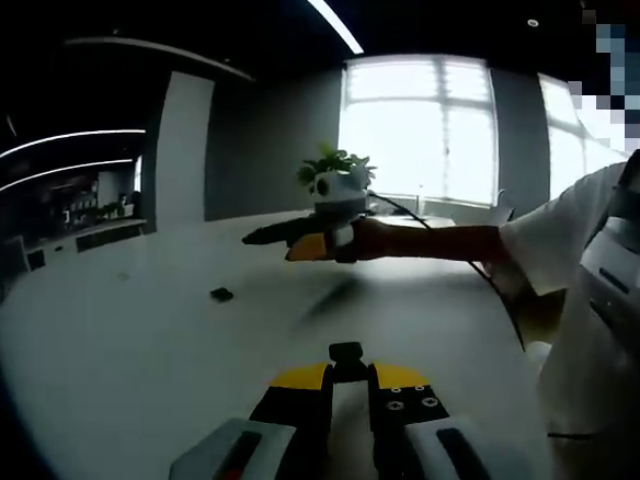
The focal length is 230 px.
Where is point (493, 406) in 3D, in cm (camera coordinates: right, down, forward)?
(10.9, 10.5, 8.7)

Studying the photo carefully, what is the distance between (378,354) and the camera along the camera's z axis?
0.16m

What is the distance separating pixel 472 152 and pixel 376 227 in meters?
2.30

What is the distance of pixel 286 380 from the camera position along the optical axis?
88 mm

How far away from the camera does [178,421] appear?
0.283 ft

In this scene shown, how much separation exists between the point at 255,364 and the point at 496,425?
0.17 metres

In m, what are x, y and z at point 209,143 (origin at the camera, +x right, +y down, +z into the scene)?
(-1.790, -1.569, 3.206)

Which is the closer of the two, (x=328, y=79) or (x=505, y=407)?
(x=505, y=407)

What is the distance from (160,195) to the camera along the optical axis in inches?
89.52

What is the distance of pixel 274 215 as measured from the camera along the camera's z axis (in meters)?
1.31

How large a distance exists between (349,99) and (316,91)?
42.1cm

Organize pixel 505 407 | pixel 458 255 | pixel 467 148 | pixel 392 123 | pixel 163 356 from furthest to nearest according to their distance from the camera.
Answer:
pixel 392 123, pixel 467 148, pixel 458 255, pixel 163 356, pixel 505 407

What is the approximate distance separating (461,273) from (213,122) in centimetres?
395.0

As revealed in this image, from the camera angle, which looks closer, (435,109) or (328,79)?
(435,109)

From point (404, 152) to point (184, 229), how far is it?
2208 millimetres

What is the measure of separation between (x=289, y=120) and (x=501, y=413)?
3105 mm

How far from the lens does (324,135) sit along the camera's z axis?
8.242ft

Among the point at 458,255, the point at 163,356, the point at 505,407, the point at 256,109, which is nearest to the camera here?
the point at 505,407

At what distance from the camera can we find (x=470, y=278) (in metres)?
0.32

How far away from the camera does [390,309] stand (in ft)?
0.77

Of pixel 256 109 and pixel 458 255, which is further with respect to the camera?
pixel 256 109

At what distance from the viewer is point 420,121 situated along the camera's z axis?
6.851ft

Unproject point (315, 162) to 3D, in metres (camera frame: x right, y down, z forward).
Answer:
(-0.028, -0.365, 1.059)
